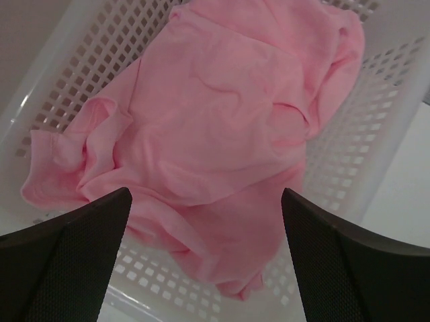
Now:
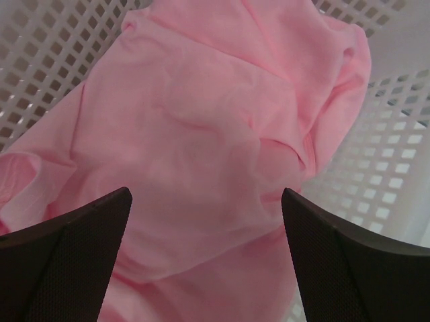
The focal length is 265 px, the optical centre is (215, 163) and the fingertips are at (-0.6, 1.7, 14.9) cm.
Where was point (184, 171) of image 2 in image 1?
[212, 124]
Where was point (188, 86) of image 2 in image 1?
[217, 60]
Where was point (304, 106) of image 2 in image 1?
[309, 76]
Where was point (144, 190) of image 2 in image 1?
[181, 139]
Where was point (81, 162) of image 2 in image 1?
[135, 118]
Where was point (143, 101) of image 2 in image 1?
[183, 72]
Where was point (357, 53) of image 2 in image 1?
[352, 33]
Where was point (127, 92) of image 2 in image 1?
[171, 66]
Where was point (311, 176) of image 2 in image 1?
[314, 134]
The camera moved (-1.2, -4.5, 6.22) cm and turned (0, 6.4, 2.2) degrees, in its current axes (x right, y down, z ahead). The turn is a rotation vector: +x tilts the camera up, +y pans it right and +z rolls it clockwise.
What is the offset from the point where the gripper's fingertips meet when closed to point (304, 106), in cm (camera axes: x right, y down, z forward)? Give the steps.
Match in image 1: (309, 76)
Lens distortion: small
With the camera's turn undone = (309, 76) rotated by (0, -6.4, -2.2) degrees = (274, 76)
Parallax in x = 274 - 304 = -30 px
Pixels from centre = 274 - 215 = 59 px
Depth = (focal length * move right - pixels from centre * move ahead) / parallax = (265 * (-1.2) - 59 * 6.22) / (-30) = (-318 - 366.98) / (-30) = -684.98 / (-30) = 22.8 cm
Right of the camera ~ 7.8 cm
Down from the camera ~ -5.0 cm
From the fingertips = (right, down, depth) - fingertips = (7.8, -5.0, 22.8) - (-0.6, 1.7, 14.9) = (8.4, -6.7, 7.9) cm
Between the fingers? no
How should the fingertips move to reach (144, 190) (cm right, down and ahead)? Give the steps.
Match in image 1: (181, 139)
Lens distortion: small
With the camera's turn undone = (181, 139) rotated by (0, -6.4, -2.2) degrees = (149, 140)
Parallax in y = 140 - 190 = -50 px
Pixels from centre = 140 - 163 = -23 px
Depth = (focal length * move down - pixels from centre * move ahead) / parallax = (265 * (-4.5) - (-23) * 6.22) / (-50) = (-1192.5 - (-143.06)) / (-50) = -1049.44 / (-50) = 21.0 cm
Right of the camera = (x - centre x) * depth / focal length = (144 - 215) * 21.0 / 265 = -5.6 cm
Down from the camera = (y - centre y) * depth / focal length = (190 - 163) * 21.0 / 265 = 2.1 cm
From the fingertips = (right, down, depth) - fingertips = (-5.6, 2.1, 21.0) - (-0.6, 1.7, 14.9) = (-5.0, 0.4, 6.1) cm
Between the fingers? no
